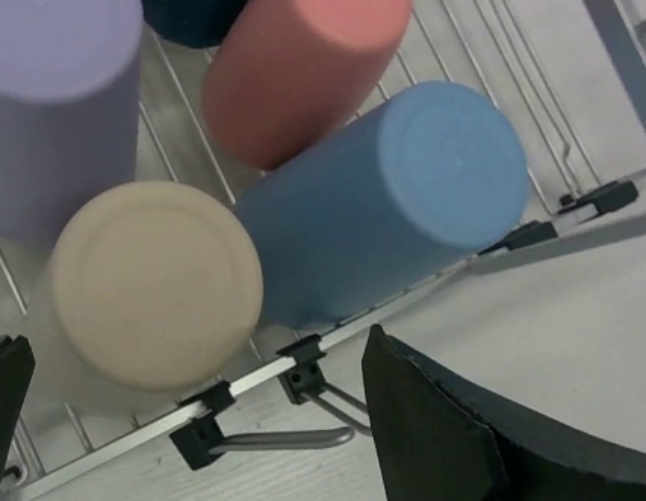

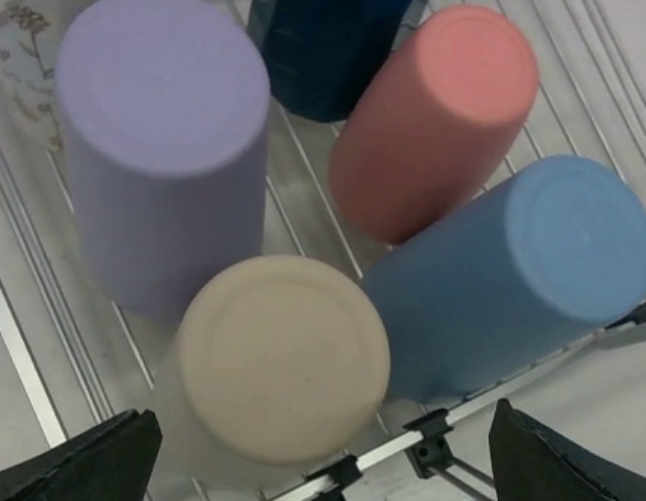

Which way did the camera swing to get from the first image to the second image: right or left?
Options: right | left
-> left
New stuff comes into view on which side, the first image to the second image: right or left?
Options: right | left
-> left
